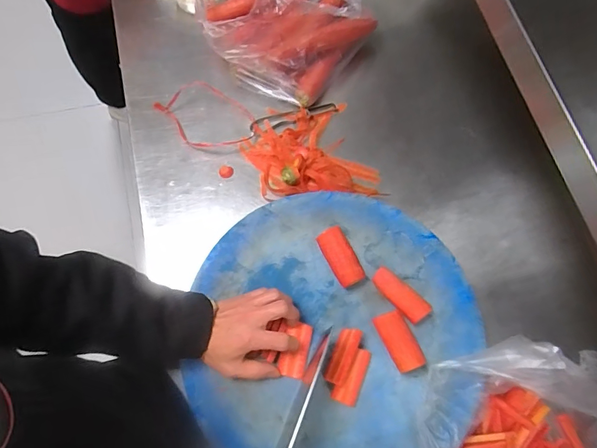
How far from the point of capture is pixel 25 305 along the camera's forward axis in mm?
353

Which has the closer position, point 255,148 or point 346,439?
point 346,439

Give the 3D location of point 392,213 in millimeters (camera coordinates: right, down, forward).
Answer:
(140, -16, 619)

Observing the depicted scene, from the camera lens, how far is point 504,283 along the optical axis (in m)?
0.667

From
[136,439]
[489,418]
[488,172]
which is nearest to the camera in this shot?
[136,439]

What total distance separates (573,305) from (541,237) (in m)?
0.115

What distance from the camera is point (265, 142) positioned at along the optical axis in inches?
28.47

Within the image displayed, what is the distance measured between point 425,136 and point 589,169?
11.15 inches

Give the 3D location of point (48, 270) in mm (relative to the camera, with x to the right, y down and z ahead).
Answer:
(-236, 44, 393)

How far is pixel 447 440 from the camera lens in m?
0.512

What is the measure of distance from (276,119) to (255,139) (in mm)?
52

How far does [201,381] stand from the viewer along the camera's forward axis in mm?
513

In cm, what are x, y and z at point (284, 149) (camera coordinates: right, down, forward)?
(-2.4, -12.9, 71.9)

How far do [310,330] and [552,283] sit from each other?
410 mm

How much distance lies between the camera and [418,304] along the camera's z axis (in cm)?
55.7

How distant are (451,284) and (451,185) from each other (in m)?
0.203

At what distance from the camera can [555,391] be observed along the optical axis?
476mm

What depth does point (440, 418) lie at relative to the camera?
20.50 inches

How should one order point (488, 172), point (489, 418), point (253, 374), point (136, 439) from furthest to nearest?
point (488, 172) → point (489, 418) → point (253, 374) → point (136, 439)

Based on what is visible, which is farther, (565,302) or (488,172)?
(488,172)

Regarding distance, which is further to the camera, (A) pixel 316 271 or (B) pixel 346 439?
(A) pixel 316 271

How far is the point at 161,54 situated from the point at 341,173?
0.432m

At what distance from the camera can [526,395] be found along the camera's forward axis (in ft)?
1.878
